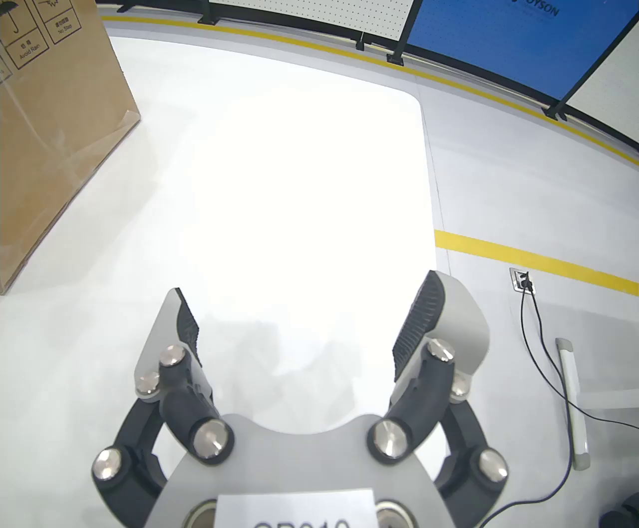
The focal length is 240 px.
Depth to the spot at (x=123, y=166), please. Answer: 24.7 centimetres.
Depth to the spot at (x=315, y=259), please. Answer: 23.5 centimetres.
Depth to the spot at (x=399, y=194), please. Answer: 29.0 centimetres.
